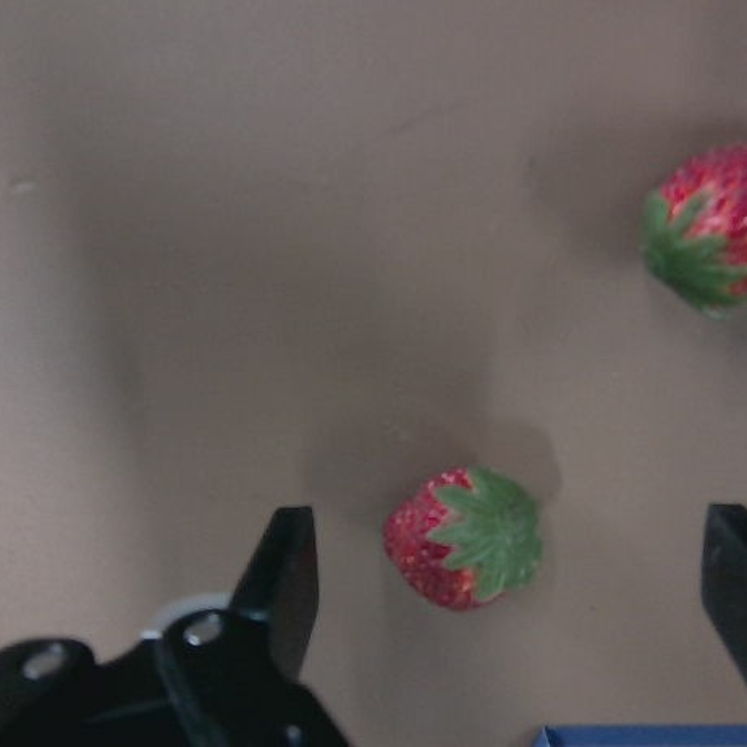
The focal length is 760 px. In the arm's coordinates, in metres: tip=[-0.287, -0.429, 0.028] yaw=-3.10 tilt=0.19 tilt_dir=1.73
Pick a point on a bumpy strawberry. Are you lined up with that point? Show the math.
Bumpy strawberry: at (461, 540)
Where the gripper would land: (508, 532)
Offset right in the image ~ -0.010 m
Offset up in the image ~ -0.002 m
Image right, in the arm's axes = (cos(yaw), sin(yaw)) = (cos(-3.10), sin(-3.10)) = (-0.999, -0.042)
Image up, in the arm's axes = (-sin(yaw), cos(yaw)) = (0.042, -0.999)
Move = offset right * image right + offset up * image up = -0.010 * (-0.999, -0.042) + (-0.002) * (0.042, -0.999) = (0.010, 0.002) m
Goal = tip + move = (-0.287, -0.429) + (0.010, 0.002) = (-0.277, -0.427) m
Length of the move = sqrt(0.010**2 + 0.002**2) = 0.010 m
Lined up (within 0.02 m)? 0.010 < 0.02, so yes
